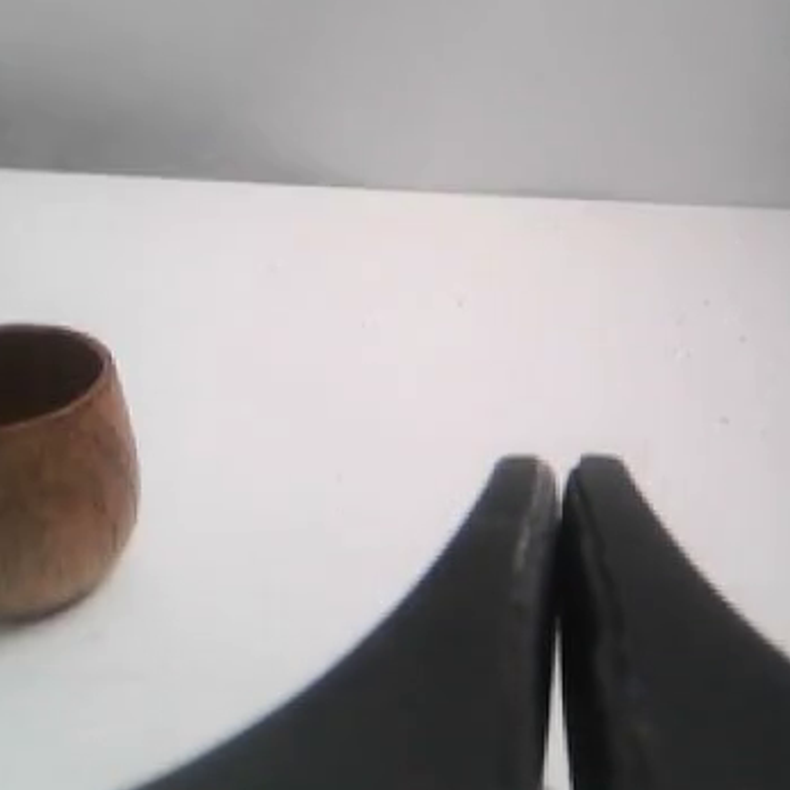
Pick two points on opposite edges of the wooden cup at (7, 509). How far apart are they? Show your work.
Actual size ≈ 9.4 cm
Opposite edges: (7, 324), (7, 620)
Apparent size = 620 - 324 = 296 px
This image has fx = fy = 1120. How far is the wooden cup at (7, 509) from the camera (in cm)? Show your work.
Depth = focal length × actual size / apparent size = 1120 × 9.4 / 296 = 35.6 cm
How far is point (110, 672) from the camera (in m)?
0.348
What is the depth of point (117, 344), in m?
0.516
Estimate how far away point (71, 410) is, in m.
0.339
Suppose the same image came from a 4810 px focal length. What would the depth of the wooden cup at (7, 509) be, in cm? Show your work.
Depth = focal length × actual size / apparent size = 4810 × 9.4 / 296 = 152.8 cm
